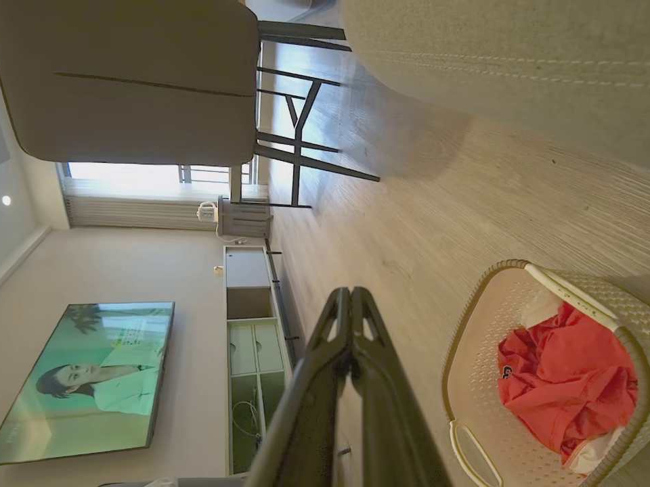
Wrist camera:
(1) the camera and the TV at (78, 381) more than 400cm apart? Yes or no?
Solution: No
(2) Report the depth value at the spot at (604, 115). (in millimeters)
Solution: 166mm
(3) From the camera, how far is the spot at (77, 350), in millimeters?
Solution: 2184mm
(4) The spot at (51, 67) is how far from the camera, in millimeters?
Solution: 711mm
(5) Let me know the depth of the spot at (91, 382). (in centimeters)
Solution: 200.4cm
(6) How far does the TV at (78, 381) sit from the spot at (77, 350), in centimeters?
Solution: 25.6cm
